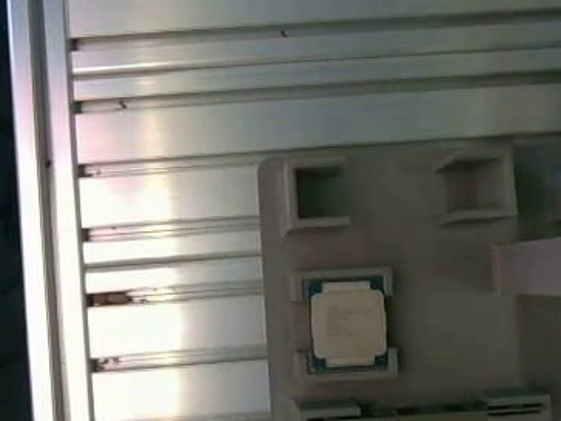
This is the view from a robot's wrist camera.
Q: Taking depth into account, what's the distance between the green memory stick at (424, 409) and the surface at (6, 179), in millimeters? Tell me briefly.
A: Best guess: 1038 millimeters.
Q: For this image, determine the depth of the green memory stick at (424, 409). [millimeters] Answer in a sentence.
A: It's about 362 millimeters away.
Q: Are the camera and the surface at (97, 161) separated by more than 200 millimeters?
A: Yes
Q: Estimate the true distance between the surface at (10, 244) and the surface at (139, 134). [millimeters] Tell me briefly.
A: Best guess: 906 millimeters.
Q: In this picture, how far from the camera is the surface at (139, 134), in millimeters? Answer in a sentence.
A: Its depth is about 377 millimeters.
